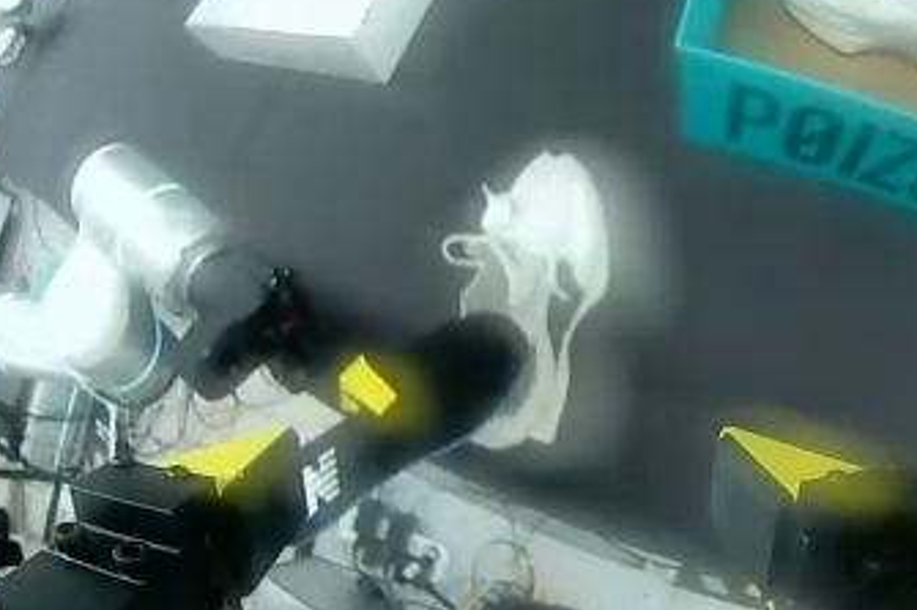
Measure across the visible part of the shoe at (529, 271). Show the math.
Real size ≈ 24.9 cm
Endpoints: (515, 178), (556, 434)
Size in the image = √((556 - 515)² + (434 - 178)²) = 259 px
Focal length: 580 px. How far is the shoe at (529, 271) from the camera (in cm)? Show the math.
Depth = focal length × real size / size in the image = 580 × 24.9 / 259 = 55.8 cm
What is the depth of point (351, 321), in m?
0.629
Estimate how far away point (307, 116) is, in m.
0.750
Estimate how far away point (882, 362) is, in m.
0.457
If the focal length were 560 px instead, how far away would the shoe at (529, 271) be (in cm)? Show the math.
Depth = focal length × real size / size in the image = 560 × 24.9 / 259 = 53.8 cm
